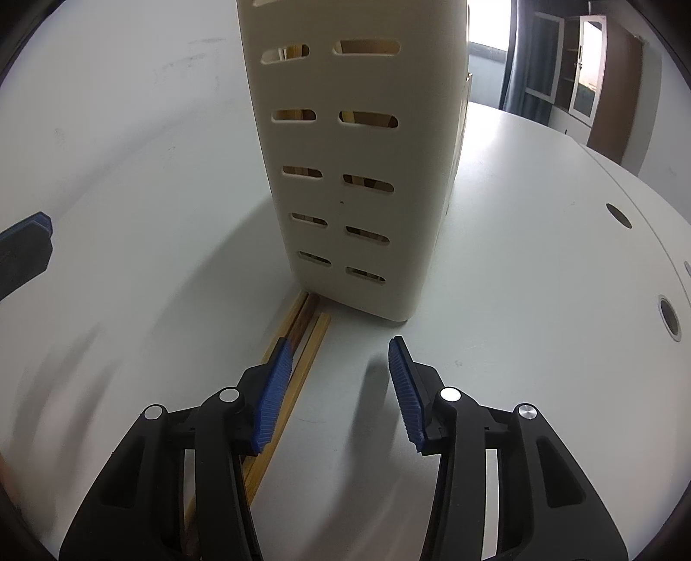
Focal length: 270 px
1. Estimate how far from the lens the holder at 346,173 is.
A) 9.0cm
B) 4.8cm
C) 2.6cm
A)
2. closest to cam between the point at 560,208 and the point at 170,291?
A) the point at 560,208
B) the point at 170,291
B)
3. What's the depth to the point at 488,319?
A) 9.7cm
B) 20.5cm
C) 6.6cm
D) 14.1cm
D)
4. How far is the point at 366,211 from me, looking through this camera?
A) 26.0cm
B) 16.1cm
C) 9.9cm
C)
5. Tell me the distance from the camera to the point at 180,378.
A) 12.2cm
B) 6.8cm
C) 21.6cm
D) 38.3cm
A)
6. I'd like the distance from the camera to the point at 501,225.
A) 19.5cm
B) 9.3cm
A)
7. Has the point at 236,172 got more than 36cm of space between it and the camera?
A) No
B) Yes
A)
